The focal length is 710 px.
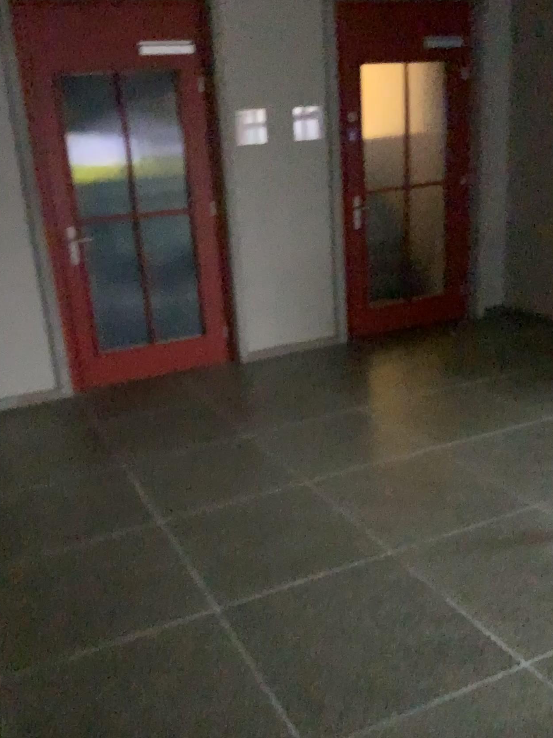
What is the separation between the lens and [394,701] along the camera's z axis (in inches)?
75.2

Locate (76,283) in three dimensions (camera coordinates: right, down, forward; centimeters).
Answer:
(-131, -56, 462)

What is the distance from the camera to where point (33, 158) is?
429 cm

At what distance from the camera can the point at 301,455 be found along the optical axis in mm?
3515

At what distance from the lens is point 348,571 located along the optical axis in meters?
2.52

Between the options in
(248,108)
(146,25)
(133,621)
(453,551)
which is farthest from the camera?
(248,108)

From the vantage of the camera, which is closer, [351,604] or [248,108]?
[351,604]

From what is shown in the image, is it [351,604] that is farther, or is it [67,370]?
[67,370]

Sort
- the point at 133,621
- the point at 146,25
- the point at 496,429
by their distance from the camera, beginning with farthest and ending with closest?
the point at 146,25
the point at 496,429
the point at 133,621

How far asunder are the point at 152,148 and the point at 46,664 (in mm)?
3482

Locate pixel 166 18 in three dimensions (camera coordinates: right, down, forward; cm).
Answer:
(-69, -219, 444)

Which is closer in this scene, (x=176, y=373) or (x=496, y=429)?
(x=496, y=429)

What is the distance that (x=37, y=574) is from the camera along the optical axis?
8.56ft

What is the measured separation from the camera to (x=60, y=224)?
4473 millimetres

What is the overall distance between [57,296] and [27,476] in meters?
1.46

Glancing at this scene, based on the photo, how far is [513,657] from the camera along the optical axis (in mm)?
2039

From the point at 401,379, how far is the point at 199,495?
1.85 metres

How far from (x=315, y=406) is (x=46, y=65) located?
8.49ft

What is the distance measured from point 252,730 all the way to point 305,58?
4340mm

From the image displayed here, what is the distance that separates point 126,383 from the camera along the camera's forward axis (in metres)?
4.79

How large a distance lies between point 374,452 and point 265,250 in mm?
2033

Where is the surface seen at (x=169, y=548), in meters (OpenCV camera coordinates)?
(-0.41, 0.70, 2.74)

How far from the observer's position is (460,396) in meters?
4.17
